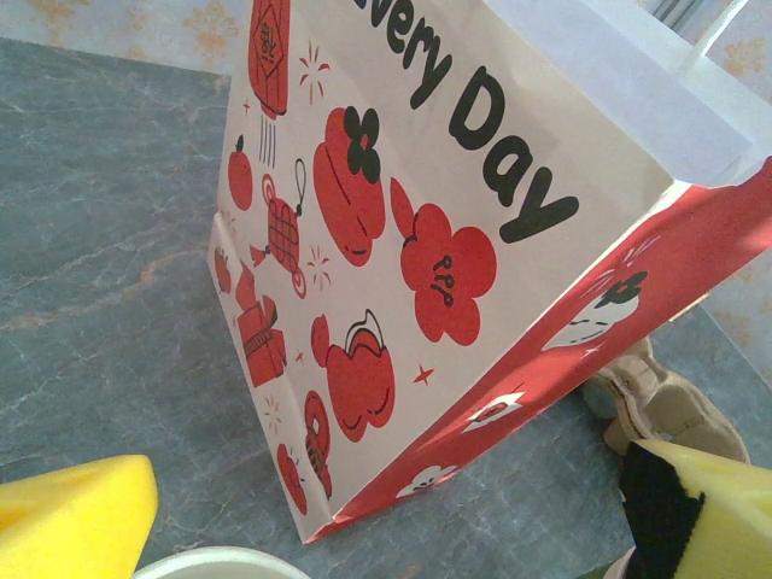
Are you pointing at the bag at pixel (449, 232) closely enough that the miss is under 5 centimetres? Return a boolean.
True

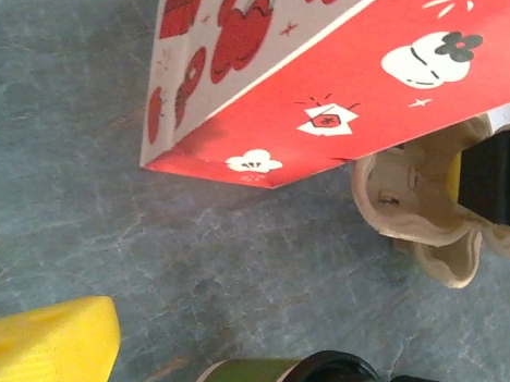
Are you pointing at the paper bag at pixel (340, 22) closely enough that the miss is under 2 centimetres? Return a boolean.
False

